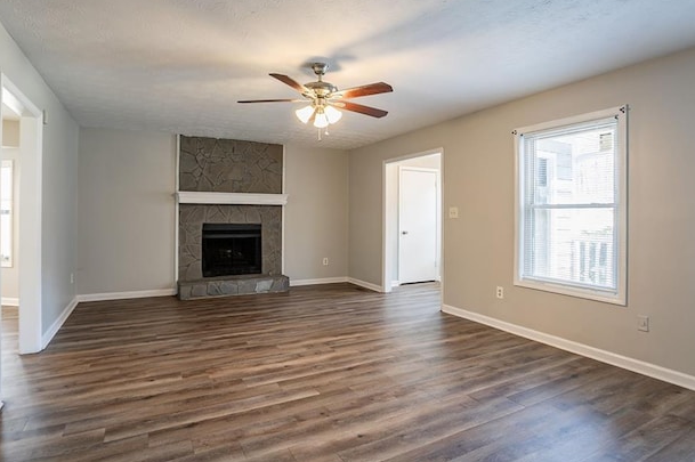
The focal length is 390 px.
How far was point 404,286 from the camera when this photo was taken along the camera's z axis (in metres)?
6.86

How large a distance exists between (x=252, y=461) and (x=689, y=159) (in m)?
3.51

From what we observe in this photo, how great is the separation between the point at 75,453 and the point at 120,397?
630 mm

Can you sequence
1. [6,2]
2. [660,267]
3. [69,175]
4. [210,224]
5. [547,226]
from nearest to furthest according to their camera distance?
[6,2], [660,267], [547,226], [69,175], [210,224]

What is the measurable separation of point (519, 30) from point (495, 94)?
4.52 ft

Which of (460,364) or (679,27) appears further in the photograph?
(460,364)

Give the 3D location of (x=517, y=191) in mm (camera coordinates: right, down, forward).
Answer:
(1768, -417, 4114)

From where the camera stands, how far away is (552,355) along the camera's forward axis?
353 centimetres

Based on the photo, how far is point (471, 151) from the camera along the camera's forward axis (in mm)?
4659

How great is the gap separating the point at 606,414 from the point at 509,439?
77 centimetres

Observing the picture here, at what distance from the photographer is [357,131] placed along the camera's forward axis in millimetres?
5667

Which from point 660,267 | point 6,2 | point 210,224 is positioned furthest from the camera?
point 210,224

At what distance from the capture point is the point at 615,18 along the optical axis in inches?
96.1

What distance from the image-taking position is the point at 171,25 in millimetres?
2516

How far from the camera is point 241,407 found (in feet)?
8.20

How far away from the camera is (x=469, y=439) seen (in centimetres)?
218

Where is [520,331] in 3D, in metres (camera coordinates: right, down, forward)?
(1.79, 1.04, 4.11)

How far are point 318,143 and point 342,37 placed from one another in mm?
3920

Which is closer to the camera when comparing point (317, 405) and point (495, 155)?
point (317, 405)

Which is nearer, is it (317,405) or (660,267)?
(317,405)

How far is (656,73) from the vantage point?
3047 mm

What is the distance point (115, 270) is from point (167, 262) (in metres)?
0.68

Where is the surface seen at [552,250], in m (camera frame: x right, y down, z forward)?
(2.03, 0.19, 3.91)
